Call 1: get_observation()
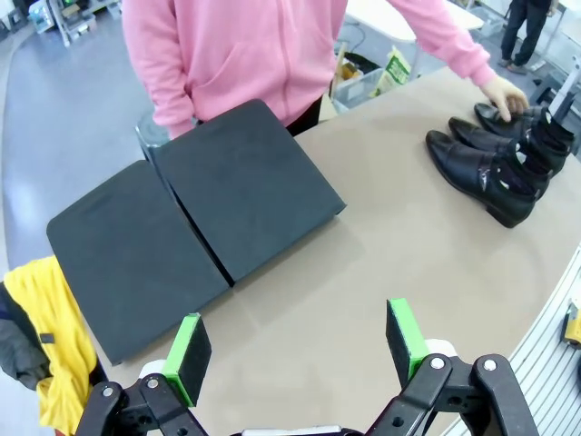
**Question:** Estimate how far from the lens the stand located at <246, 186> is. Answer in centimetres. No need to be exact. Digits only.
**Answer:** 51

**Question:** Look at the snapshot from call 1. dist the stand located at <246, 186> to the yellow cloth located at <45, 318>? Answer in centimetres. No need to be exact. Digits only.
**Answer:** 66

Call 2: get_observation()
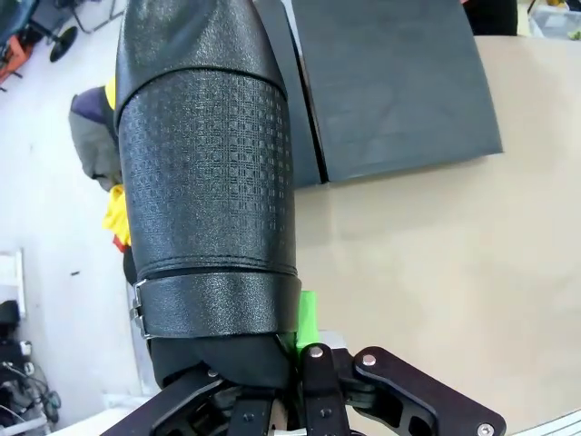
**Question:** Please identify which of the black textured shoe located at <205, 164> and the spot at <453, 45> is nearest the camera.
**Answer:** black textured shoe located at <205, 164>

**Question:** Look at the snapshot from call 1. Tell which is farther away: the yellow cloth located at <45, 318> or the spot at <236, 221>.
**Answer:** yellow cloth located at <45, 318>

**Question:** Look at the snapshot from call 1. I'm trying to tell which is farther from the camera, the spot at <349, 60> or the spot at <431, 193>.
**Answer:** spot at <349, 60>

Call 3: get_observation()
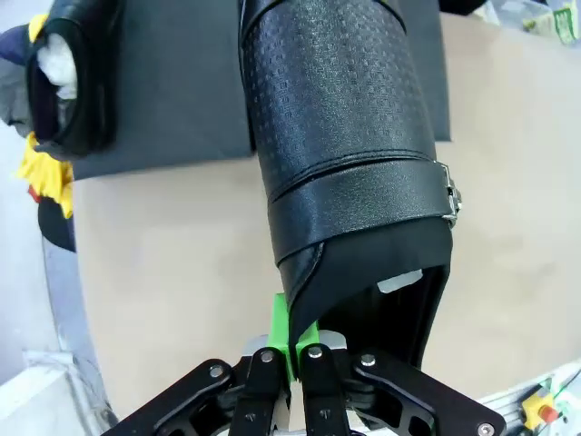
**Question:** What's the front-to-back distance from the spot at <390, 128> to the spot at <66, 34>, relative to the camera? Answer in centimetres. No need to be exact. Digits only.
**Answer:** 9

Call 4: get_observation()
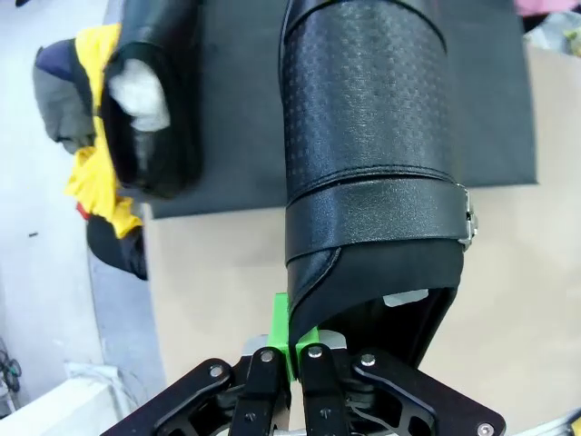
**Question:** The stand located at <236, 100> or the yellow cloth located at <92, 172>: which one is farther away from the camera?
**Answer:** yellow cloth

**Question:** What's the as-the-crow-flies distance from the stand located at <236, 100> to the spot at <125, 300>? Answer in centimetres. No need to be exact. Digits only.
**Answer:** 138

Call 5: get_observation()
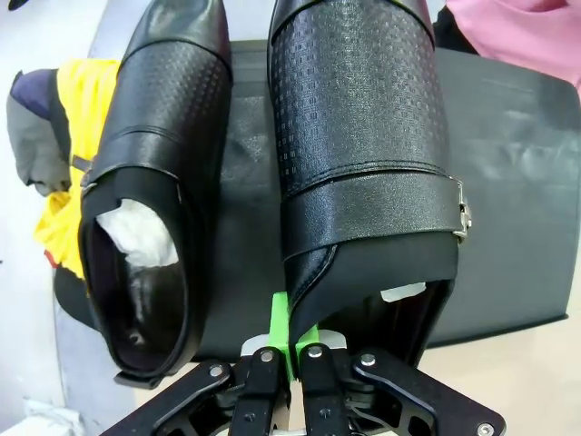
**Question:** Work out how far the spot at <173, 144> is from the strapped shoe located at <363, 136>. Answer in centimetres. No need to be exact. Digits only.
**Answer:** 10

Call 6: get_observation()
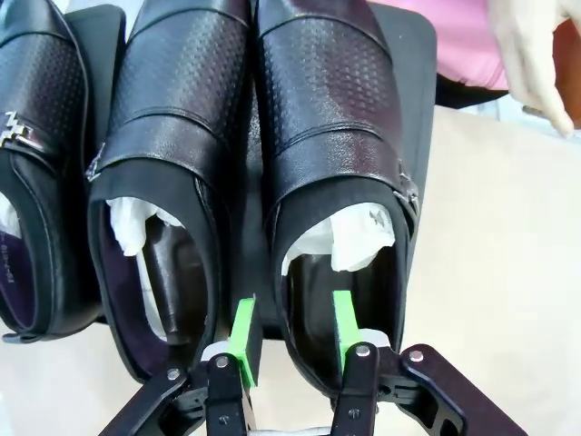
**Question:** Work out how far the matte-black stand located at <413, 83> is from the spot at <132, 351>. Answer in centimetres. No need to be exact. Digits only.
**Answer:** 25

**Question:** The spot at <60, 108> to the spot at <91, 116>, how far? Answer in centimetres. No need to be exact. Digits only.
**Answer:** 3

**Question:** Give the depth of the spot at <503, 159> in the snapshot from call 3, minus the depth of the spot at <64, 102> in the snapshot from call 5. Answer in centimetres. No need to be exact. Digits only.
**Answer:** -11

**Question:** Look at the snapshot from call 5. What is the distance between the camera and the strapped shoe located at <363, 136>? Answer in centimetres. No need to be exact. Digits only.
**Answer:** 11

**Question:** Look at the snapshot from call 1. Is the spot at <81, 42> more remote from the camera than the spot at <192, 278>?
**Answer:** Yes

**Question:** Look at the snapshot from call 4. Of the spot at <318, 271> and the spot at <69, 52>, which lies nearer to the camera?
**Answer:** spot at <318, 271>

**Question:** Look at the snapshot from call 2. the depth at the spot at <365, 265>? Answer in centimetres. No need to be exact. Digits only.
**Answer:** 41

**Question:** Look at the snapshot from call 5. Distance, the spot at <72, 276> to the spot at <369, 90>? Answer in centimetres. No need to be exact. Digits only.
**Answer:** 92

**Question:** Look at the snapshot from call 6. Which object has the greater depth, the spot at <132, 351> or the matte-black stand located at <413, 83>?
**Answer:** matte-black stand located at <413, 83>

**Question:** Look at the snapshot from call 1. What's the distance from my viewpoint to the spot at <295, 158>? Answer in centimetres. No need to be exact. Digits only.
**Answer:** 54

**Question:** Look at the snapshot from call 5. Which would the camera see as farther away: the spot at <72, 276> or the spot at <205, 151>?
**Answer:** spot at <72, 276>

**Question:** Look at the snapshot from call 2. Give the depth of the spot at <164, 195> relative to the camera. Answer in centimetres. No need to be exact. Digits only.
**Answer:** 10

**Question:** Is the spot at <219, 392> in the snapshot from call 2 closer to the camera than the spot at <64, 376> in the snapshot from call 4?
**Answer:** Yes

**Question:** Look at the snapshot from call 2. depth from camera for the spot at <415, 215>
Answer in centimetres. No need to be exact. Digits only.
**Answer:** 40

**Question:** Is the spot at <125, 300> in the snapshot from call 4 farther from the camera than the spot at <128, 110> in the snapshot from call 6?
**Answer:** Yes

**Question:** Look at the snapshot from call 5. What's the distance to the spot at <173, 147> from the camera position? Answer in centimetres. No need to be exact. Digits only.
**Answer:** 16

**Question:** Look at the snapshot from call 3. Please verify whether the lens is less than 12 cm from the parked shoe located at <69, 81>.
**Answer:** No

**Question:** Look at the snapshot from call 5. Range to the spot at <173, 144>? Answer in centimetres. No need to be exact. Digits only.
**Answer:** 16

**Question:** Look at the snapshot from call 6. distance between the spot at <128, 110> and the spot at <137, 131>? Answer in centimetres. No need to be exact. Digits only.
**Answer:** 2

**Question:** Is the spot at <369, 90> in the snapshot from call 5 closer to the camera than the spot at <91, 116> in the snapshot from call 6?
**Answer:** Yes

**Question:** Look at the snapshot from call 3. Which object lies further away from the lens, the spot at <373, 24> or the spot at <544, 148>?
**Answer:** spot at <544, 148>

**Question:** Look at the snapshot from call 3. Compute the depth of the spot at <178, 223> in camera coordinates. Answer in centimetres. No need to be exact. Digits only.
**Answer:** 39

